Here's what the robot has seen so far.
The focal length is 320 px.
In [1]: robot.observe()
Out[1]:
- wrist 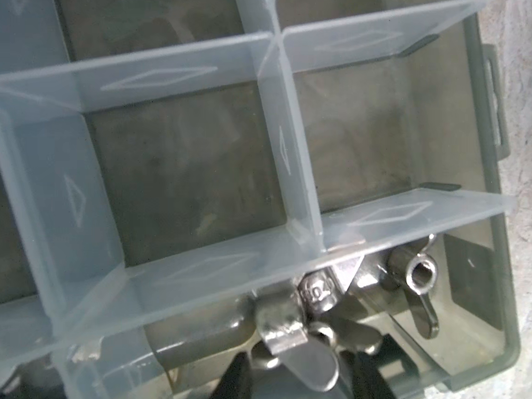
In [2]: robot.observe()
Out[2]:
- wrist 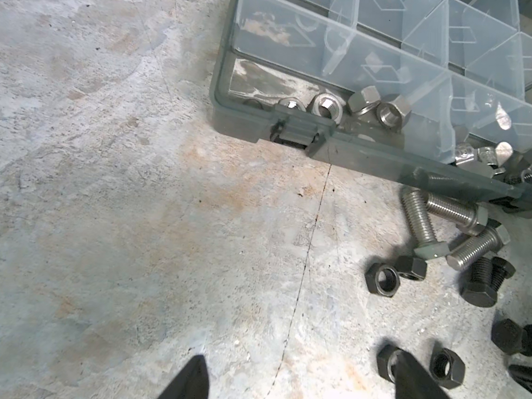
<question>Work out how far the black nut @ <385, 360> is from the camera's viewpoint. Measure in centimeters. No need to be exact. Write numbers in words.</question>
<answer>Twenty-one centimetres</answer>
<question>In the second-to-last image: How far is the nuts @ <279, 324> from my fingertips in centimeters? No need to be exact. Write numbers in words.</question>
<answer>Four centimetres</answer>
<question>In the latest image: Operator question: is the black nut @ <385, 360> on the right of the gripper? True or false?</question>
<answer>True</answer>
